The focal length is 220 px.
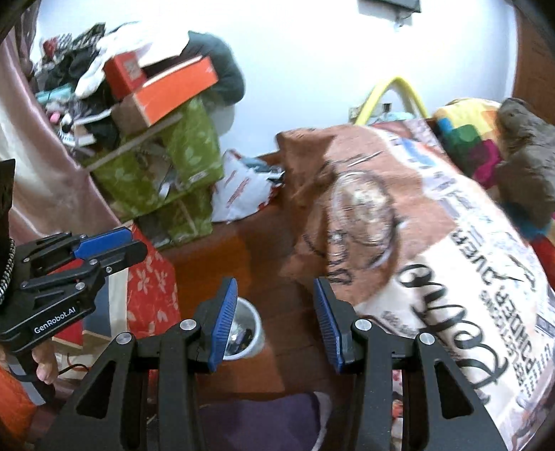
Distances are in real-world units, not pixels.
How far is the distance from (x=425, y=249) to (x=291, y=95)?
996 mm

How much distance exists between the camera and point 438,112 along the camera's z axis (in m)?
0.56

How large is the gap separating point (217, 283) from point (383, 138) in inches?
29.67

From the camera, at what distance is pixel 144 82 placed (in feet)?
1.26

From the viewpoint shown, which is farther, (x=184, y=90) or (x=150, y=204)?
(x=150, y=204)

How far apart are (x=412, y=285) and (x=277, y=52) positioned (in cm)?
105.2

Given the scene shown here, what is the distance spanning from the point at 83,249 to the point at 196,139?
0.53 m

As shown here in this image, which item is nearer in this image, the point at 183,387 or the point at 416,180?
the point at 183,387

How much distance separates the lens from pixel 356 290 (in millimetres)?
337

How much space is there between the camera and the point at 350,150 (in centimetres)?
40.4

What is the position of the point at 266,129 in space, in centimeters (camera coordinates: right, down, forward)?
(-5.5, -51.6, 109.9)

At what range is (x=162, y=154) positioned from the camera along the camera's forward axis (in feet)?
1.90

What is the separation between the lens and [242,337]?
0.67m

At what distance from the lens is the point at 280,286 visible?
79.1 cm

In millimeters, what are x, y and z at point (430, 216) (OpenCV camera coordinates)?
(278, -17, 328)

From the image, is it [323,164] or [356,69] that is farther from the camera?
[356,69]

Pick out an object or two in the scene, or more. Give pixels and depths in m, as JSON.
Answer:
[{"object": "white plastic bag", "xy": [243, 193], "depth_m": 0.945}, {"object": "red floral box", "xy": [151, 293], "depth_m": 0.593}]

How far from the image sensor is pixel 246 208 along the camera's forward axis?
996 millimetres
